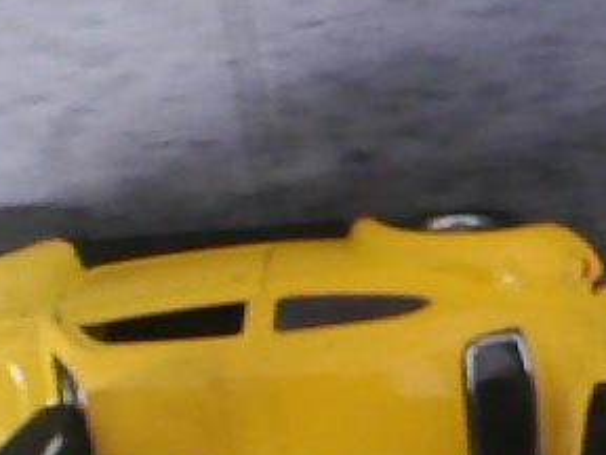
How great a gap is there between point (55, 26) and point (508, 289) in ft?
0.238

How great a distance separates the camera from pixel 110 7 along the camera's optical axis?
14.4 cm

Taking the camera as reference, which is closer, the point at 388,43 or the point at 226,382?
the point at 226,382

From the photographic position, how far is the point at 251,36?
0.145m

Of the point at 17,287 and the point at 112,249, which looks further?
the point at 112,249

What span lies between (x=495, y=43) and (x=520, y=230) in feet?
0.103

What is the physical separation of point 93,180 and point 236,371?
0.050 meters

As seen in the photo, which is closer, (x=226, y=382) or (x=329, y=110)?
(x=226, y=382)

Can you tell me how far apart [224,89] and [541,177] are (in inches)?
1.85

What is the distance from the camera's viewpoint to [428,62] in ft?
0.475

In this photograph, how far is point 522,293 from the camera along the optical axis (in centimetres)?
12.0

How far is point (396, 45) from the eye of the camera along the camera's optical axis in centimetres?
14.4

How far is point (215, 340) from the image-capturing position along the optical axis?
4.43 inches

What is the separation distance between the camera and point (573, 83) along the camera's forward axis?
0.145 meters

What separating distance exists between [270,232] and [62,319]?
0.039 metres

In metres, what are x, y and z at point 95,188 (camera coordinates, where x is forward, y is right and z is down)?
(0.150, -0.030, -0.006)

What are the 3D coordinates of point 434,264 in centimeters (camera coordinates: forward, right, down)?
(12.2, 1.6, 0.4)

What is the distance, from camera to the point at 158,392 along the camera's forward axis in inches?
4.35

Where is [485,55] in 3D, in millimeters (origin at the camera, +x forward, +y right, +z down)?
(144, 26, -24)

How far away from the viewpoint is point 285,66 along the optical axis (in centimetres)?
14.5
